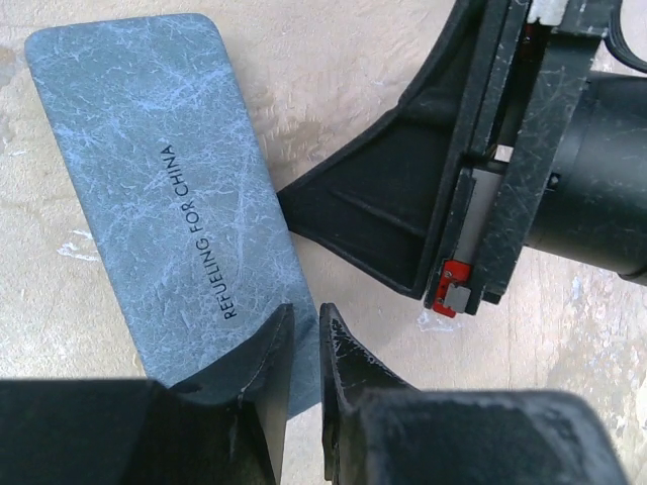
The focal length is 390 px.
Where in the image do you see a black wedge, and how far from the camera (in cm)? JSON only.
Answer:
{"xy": [288, 200], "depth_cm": 16.8}

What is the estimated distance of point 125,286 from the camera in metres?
0.132

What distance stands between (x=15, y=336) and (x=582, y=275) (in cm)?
31.9

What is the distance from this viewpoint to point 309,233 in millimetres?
167

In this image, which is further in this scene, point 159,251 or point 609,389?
point 609,389

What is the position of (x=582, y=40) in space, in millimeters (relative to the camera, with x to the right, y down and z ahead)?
(56, -45, 86)

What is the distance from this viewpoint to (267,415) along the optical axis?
0.077m

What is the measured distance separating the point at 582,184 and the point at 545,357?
0.188 metres

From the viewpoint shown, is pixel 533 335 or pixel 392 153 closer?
pixel 392 153

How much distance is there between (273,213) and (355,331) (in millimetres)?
82

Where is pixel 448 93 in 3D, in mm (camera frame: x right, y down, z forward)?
(36, -46, 117)

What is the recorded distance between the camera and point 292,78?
0.196 m

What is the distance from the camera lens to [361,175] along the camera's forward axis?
145 mm

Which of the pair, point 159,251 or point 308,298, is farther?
point 308,298

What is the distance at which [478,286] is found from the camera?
0.375ft

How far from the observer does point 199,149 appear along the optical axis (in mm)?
144

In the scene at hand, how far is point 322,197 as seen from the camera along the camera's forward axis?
15.8 cm

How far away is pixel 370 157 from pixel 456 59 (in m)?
0.042
